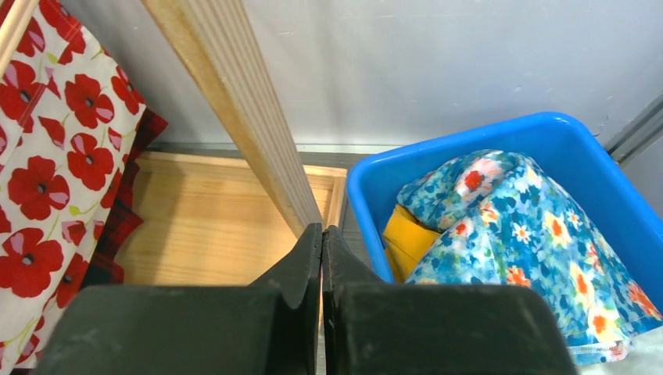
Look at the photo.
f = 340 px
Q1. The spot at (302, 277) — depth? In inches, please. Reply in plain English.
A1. The distance between the lens and the spot at (302, 277) is 3.4 in.

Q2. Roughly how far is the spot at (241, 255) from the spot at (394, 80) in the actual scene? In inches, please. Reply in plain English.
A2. A straight line from the spot at (241, 255) to the spot at (394, 80) would be 13.4 in long.

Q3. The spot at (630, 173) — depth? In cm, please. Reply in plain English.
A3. The depth of the spot at (630, 173) is 53.1 cm.

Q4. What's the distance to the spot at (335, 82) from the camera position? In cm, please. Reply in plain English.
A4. From the lens, the spot at (335, 82) is about 48.9 cm away.

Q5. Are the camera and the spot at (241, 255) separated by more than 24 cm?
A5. yes

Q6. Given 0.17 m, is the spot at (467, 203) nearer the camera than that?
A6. no

